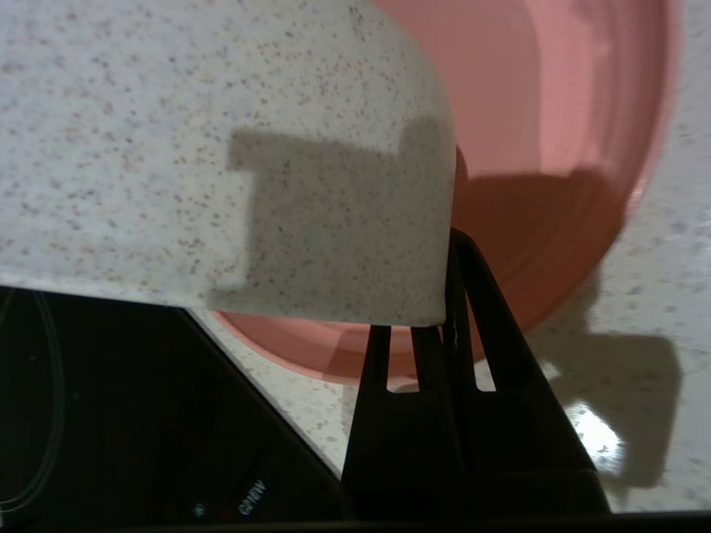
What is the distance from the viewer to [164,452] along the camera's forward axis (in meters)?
0.245

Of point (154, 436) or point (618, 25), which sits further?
point (154, 436)

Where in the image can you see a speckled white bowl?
(175, 134)

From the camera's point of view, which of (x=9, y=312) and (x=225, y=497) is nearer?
(x=225, y=497)

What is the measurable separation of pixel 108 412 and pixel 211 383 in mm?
77

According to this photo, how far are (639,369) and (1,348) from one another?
35.4cm

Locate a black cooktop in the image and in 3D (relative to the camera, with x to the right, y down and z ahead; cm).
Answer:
[27, 406], at (-19.6, 8.5, 30.3)

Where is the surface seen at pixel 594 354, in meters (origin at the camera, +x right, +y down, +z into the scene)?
(0.079, 0.029, 0.154)

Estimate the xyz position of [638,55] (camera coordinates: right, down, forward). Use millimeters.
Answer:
(85, -63, 139)

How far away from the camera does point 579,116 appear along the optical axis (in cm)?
15.5

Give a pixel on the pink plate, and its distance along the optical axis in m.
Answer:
(567, 112), 0.157 m

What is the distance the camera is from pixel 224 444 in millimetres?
228

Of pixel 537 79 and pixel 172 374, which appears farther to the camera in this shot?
pixel 172 374

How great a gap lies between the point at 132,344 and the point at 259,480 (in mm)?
99

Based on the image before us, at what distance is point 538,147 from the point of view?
6.41 inches

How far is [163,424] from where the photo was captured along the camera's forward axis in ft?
0.809

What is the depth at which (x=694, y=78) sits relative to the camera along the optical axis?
0.455 ft

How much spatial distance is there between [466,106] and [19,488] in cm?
33.8

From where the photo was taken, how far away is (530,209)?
16.4 centimetres

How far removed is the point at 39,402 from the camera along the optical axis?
297 millimetres
